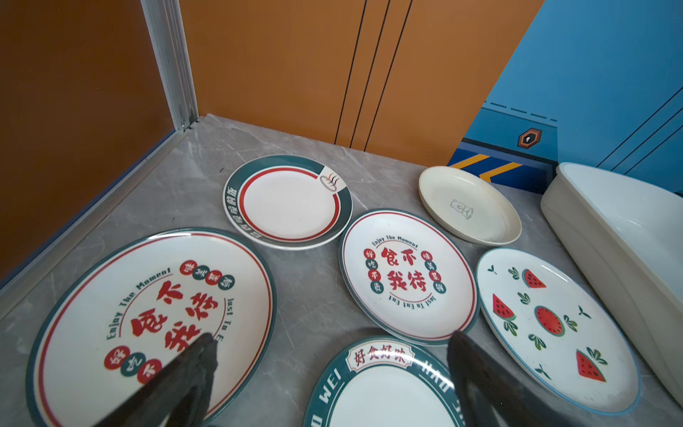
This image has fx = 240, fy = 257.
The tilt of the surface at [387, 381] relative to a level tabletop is 1 deg.
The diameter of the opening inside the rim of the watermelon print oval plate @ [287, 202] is 7.3 inches.
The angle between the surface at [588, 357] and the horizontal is 8 deg.
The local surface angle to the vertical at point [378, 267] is 88 deg.
